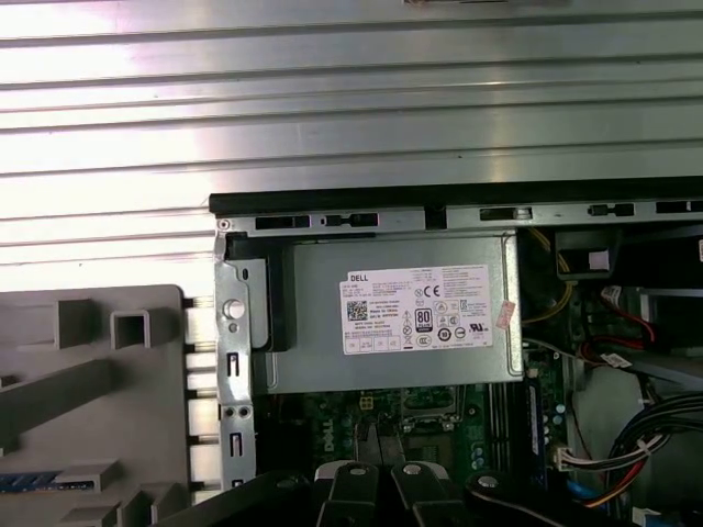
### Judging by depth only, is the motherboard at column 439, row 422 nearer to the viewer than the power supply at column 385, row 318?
no

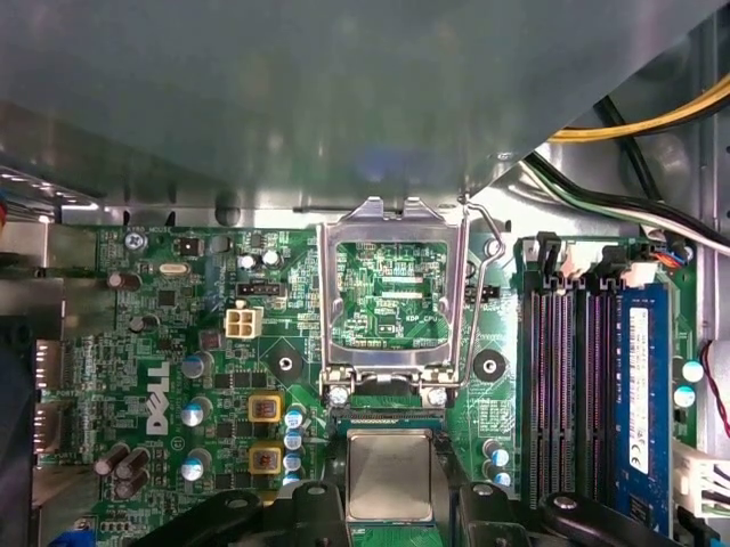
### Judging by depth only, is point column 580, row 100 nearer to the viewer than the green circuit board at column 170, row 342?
yes

